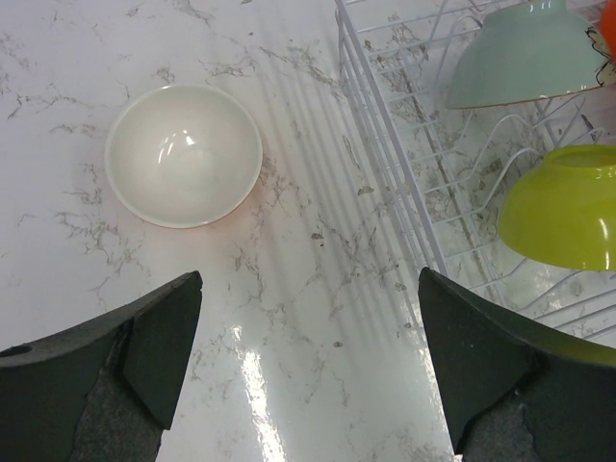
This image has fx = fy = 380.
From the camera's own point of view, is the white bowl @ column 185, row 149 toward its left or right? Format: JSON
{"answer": "left"}
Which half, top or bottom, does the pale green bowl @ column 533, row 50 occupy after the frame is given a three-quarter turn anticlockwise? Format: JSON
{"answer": "bottom"}
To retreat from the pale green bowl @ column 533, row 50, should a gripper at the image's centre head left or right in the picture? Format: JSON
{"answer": "left"}
